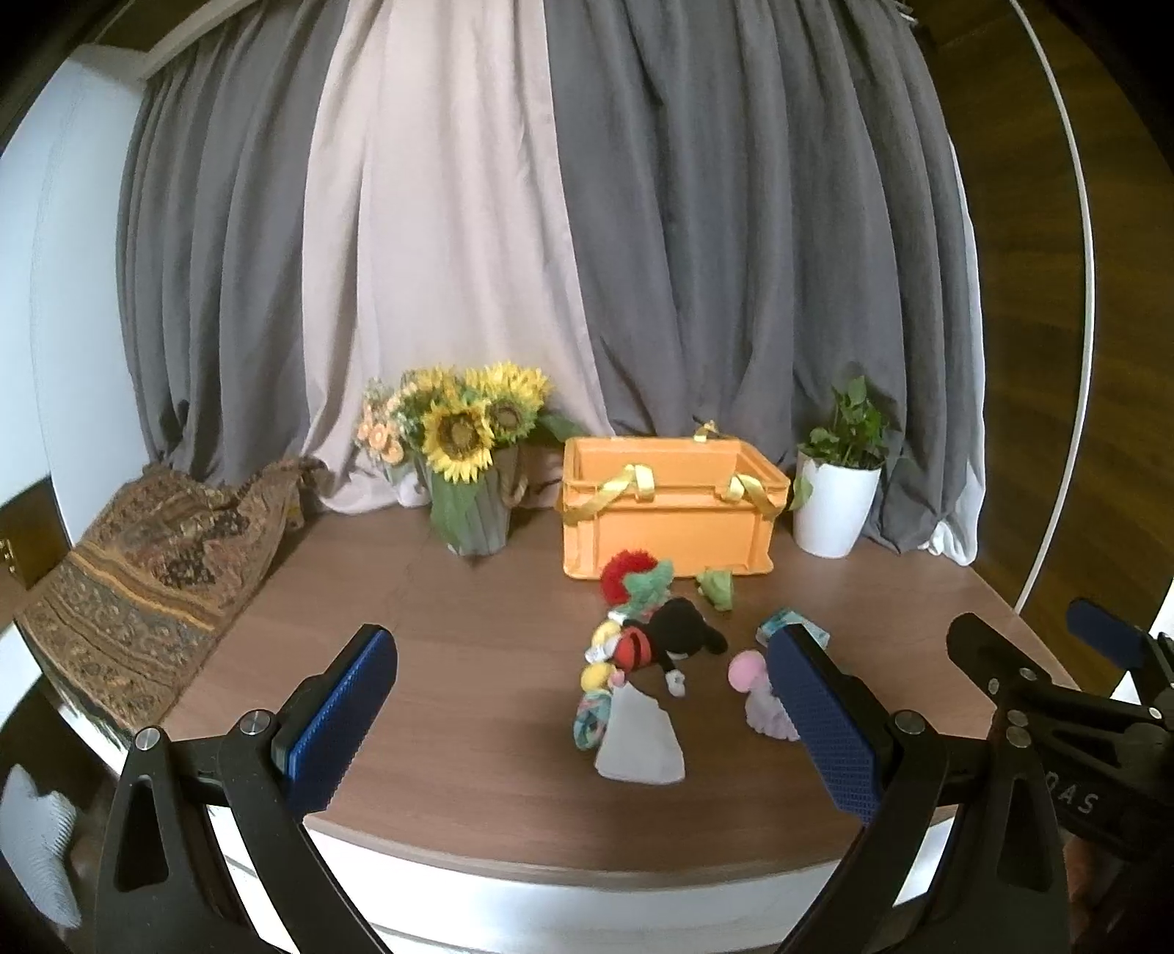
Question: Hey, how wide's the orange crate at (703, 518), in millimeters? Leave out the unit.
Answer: 281

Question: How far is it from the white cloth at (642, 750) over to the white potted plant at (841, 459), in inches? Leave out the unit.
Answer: 20.6

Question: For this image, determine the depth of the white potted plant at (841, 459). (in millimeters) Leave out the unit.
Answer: 608

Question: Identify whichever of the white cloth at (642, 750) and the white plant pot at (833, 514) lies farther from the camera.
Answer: white plant pot

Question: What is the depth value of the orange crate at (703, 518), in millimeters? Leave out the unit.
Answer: 554

